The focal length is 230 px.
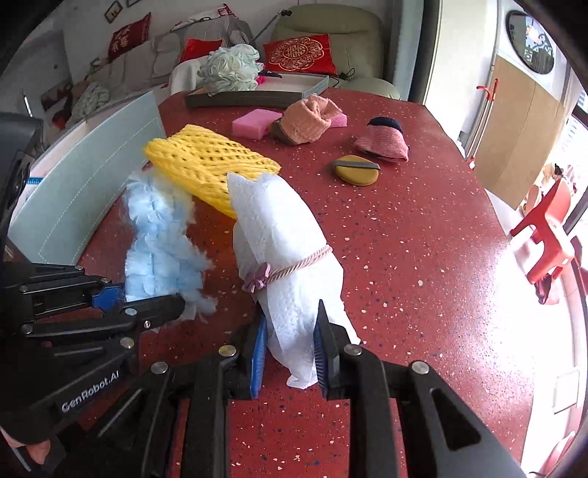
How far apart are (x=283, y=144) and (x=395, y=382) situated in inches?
11.11

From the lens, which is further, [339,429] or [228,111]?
[228,111]

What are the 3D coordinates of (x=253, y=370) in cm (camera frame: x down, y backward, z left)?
(4.2, -7.2, 1.2)

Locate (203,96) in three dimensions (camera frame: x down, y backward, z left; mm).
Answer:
(-328, -373, 179)

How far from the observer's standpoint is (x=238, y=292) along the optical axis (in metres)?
0.155

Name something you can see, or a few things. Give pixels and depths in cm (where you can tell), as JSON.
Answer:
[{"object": "pale green bath pouf", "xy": [229, 67], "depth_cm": 30.8}, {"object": "peach knitted cloth", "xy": [309, 117], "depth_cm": 23.7}, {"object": "pink sponge", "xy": [252, 123], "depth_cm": 27.2}, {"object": "dark-pink folded cloth", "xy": [381, 141], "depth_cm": 23.7}, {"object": "pink cord", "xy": [294, 267]}, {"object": "shallow grey tray", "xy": [257, 95], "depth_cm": 34.7}]

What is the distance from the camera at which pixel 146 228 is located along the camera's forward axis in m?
0.130

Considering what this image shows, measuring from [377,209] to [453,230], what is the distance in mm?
88

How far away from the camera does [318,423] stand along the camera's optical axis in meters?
0.102

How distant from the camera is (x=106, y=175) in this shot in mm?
196

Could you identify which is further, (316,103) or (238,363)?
(316,103)

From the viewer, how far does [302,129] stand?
0.251m

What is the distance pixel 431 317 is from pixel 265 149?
257mm

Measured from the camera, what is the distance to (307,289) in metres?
0.091

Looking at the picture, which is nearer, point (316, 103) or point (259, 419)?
point (259, 419)

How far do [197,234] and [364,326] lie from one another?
15.3cm

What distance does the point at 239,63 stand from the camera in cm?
30.3

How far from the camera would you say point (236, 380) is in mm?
67
